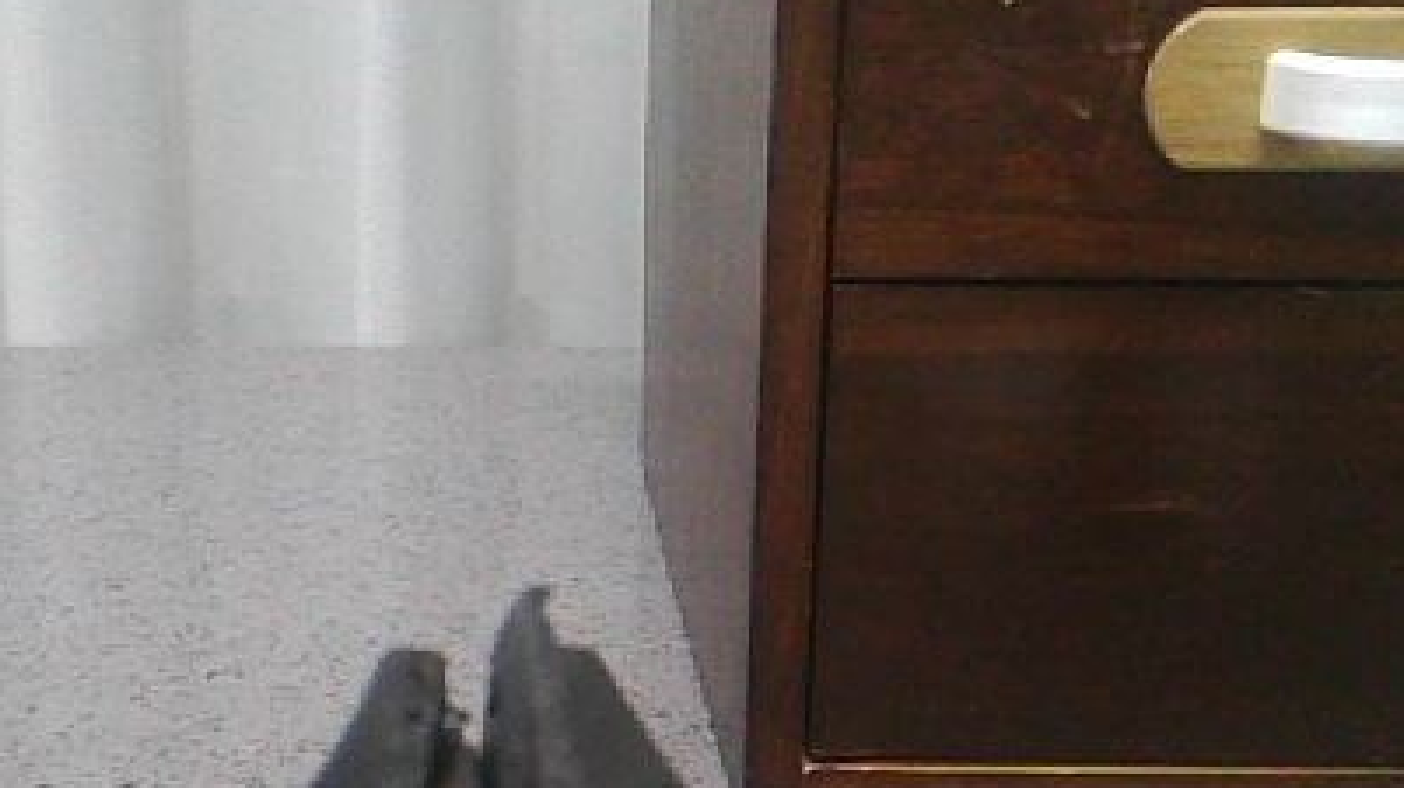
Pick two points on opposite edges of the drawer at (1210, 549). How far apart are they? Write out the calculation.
Actual size: about 9.9 cm
Edge pixels: (1209, 769), (1213, 289)
Size in the image = sqrt((1213 - 1209)^2 + (769 - 289)^2) = 480 px
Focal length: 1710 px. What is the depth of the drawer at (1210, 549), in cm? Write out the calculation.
Distance = focal length * actual size / size in the image = 1710 * 9.9 / 480 = 35.3 cm
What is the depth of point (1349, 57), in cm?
31.0
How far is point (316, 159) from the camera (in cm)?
75.4
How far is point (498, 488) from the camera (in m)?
0.575
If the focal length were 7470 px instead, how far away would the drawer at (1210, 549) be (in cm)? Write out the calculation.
Distance = focal length * actual size / size in the image = 7470 * 9.9 / 480 = 154.1 cm
